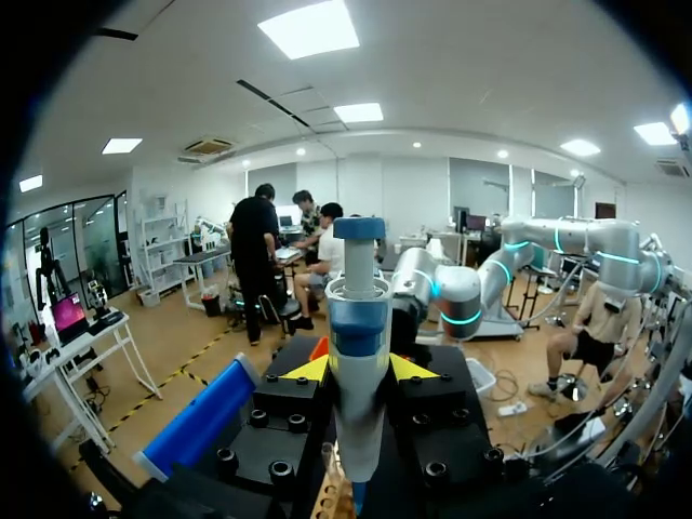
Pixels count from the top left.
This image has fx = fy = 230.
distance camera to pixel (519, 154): 3.26 meters
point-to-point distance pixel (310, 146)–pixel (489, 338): 4.30 meters
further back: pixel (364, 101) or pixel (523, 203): Pixel (523, 203)
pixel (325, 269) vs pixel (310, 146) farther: Pixel (310, 146)
